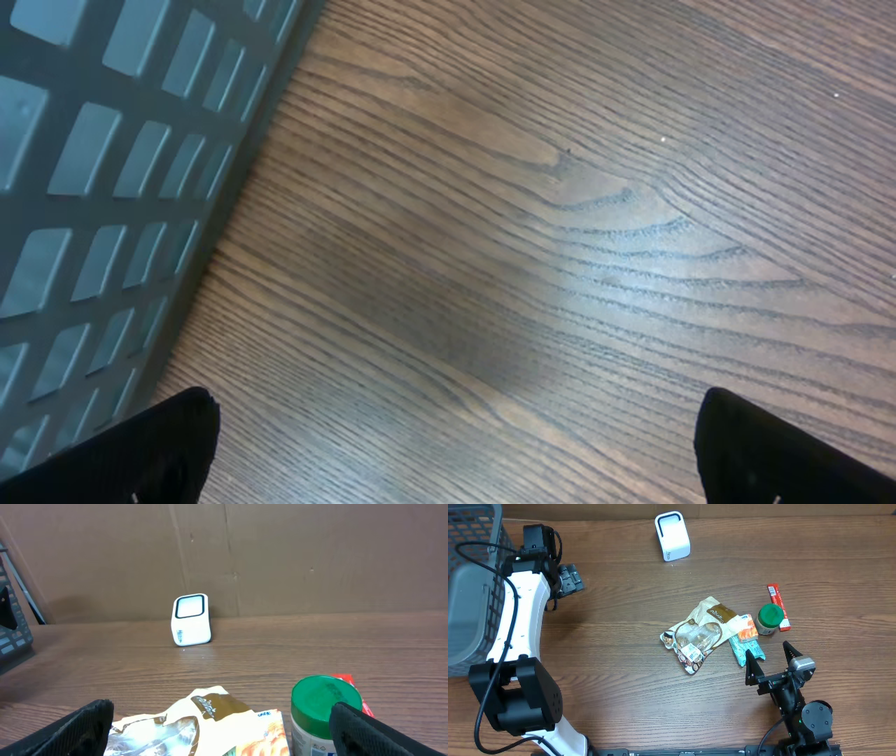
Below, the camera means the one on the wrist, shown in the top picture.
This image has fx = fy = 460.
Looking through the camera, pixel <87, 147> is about 12.0 cm away.
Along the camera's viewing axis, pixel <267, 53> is 18.8 cm out.
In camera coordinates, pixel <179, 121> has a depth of 15.1 cm.
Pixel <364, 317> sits 24.0 cm from the camera.
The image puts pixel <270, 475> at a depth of 24.8 cm.
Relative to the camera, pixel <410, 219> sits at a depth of 23.5 cm.
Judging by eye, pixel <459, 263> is 23.4 cm from the camera.
